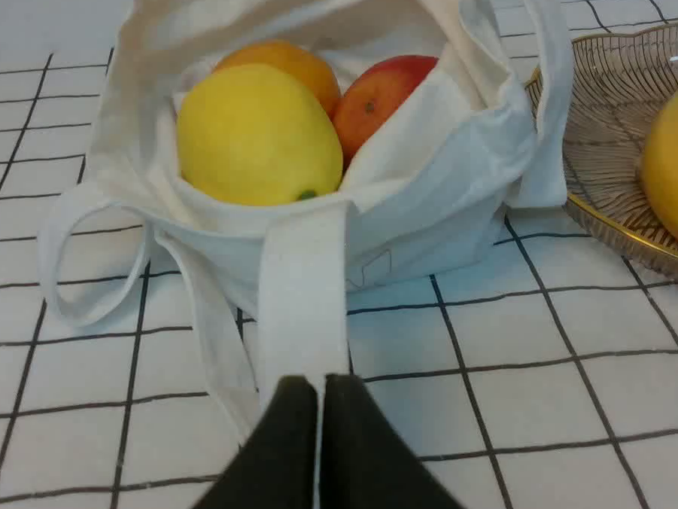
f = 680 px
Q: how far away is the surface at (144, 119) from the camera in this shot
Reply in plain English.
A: The camera is separated from the surface at (144, 119) by 345 millimetres.
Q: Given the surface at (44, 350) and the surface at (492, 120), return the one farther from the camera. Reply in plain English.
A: Of the surface at (44, 350) and the surface at (492, 120), the one farther from the camera is the surface at (44, 350).
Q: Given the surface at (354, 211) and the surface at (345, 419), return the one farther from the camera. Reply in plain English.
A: Out of the surface at (354, 211) and the surface at (345, 419), the one further from the camera is the surface at (354, 211).
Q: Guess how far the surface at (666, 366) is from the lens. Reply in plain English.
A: In camera coordinates, the surface at (666, 366) has a depth of 294 millimetres.
